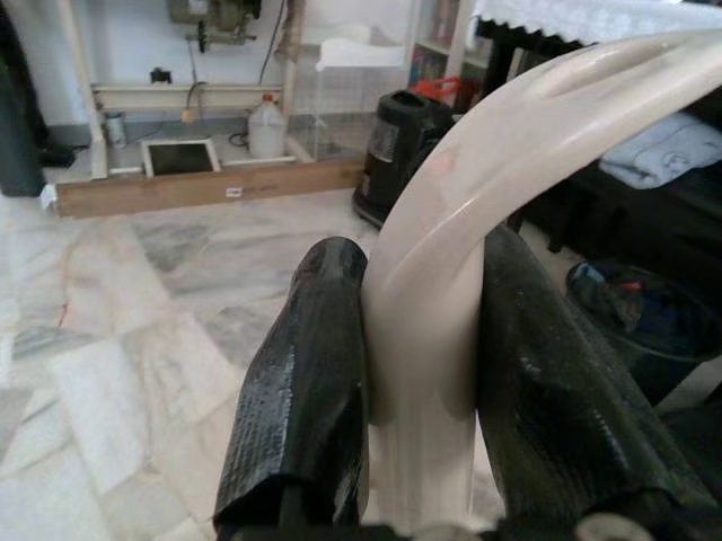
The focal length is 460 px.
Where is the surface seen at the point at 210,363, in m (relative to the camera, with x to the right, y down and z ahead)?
(-0.330, 0.227, 0.997)

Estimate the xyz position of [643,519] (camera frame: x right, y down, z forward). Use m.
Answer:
(0.045, 0.041, 0.072)

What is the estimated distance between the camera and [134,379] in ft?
3.09

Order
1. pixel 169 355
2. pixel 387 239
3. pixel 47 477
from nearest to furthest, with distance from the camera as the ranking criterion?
1. pixel 387 239
2. pixel 47 477
3. pixel 169 355

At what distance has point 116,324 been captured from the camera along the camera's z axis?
1061 millimetres

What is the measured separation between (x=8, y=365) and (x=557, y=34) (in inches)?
60.04

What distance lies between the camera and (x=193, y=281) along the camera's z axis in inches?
47.90

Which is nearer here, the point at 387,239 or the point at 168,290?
the point at 387,239

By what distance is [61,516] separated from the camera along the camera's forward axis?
2.377ft

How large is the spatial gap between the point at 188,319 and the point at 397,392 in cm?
111.4

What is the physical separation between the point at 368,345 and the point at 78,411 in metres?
1.00

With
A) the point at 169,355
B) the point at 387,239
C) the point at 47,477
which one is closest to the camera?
the point at 387,239

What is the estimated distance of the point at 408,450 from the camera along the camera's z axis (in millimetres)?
82

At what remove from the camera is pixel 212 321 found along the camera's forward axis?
1.10 meters

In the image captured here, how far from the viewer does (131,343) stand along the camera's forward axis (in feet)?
3.34

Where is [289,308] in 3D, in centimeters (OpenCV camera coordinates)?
(-1.1, 0.7, 7.1)

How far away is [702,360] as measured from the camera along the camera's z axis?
84.4cm

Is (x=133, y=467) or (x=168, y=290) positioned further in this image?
(x=168, y=290)

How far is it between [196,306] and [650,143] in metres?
1.09

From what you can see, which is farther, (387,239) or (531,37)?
(531,37)

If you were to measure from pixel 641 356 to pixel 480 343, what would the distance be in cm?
93.1

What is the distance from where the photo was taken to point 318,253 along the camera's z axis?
0.09m
